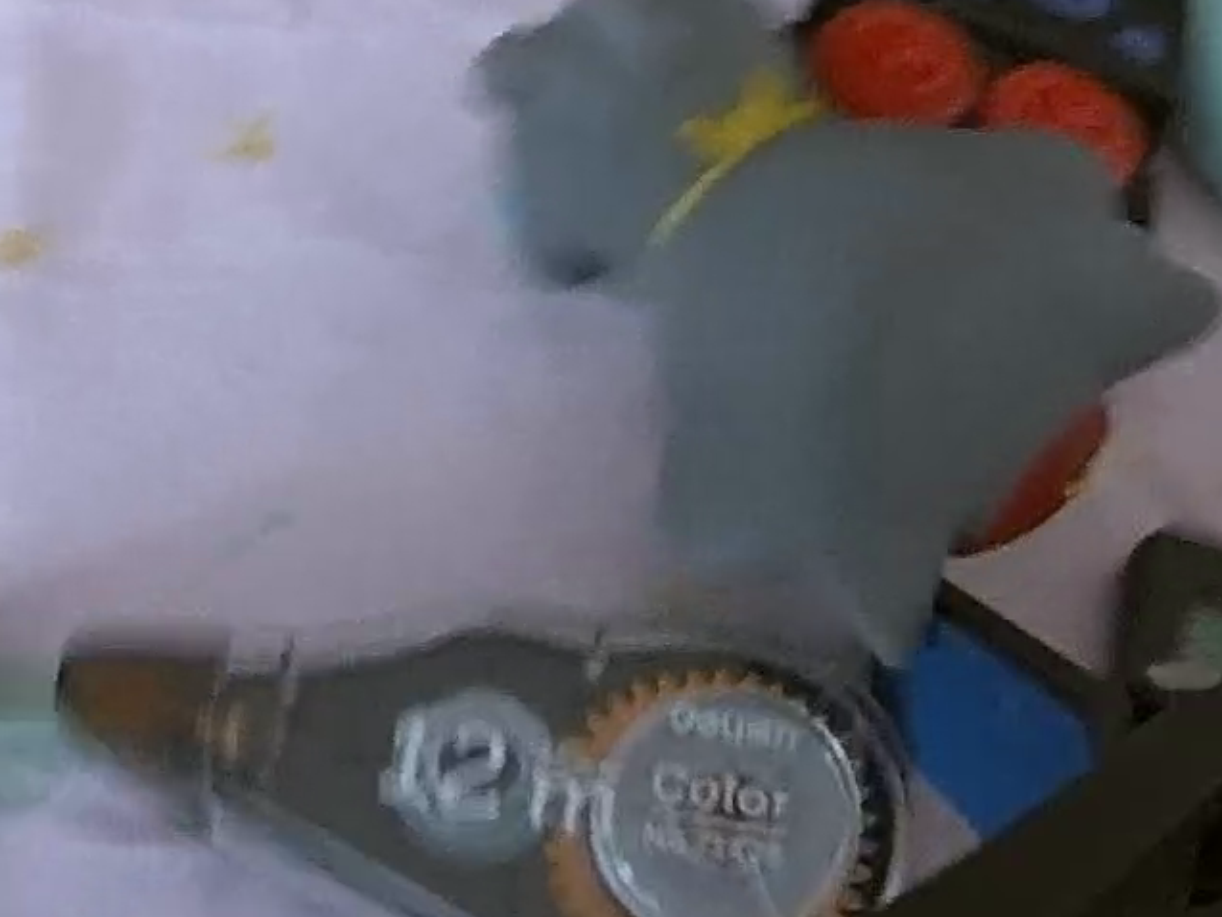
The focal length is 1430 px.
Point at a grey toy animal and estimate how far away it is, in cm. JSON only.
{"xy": [879, 307], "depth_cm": 13.0}
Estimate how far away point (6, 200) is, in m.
0.181
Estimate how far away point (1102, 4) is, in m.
0.165
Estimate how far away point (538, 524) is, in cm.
15.8
